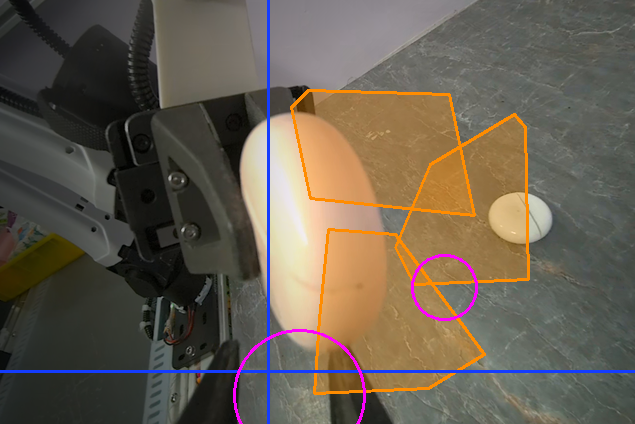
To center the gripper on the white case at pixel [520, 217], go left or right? right
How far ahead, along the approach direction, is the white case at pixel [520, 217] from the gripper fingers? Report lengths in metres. 0.197 m
